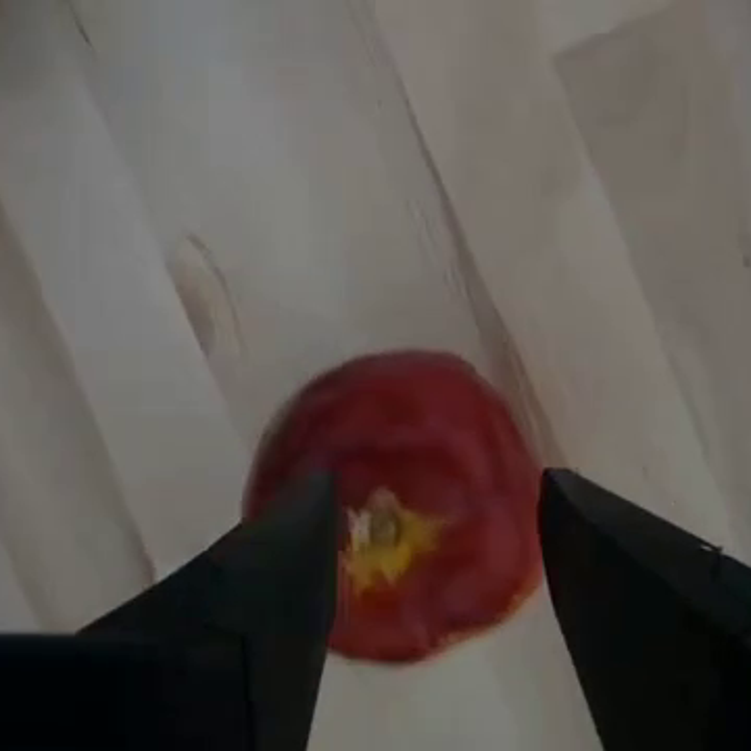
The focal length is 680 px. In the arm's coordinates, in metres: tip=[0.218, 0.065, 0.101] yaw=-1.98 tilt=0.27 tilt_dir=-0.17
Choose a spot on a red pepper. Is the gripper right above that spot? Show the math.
Red pepper: at (401, 424)
Spot straight below the gripper: (444, 451)
Error right in the picture ≈ -0.009 m
Error up in the picture ≈ 0.006 m
Picture right, in the arm's axes = (cos(yaw), sin(yaw)) = (cos(-1.98), sin(-1.98)) = (-0.398, -0.917)
Picture up, in the arm's axes = (-sin(yaw), cos(yaw)) = (0.917, -0.398)
Move = error right × picture right + error up × picture up = -0.009 × (-0.398, -0.917) + 0.006 × (0.917, -0.398) = (0.009, 0.006) m
Target = tip + move = (0.218, 0.065) + (0.009, 0.006) = (0.227, 0.071) m
Distance to move = √(0.009² + 0.006²) = 0.011 m
Lined up (within 0.02 m)? 0.011 < 0.02, so yes
